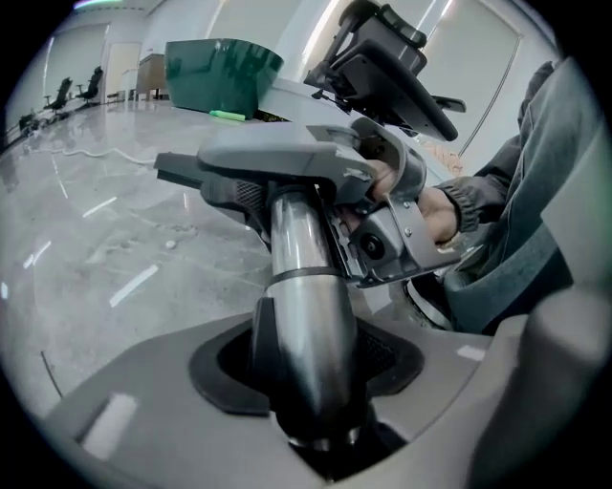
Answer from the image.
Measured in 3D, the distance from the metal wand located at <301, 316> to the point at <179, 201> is 8.7 inches.
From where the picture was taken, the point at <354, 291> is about 7.4 inches away.
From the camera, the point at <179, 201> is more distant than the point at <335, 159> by 2.7 inches.
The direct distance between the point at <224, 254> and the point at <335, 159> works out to 5.6 inches.
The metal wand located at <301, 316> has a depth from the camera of 2.6 inches.
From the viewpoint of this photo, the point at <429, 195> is 4.0 inches away.
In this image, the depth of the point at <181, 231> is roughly 5.5 inches.
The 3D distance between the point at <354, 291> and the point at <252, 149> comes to 7.7 inches.
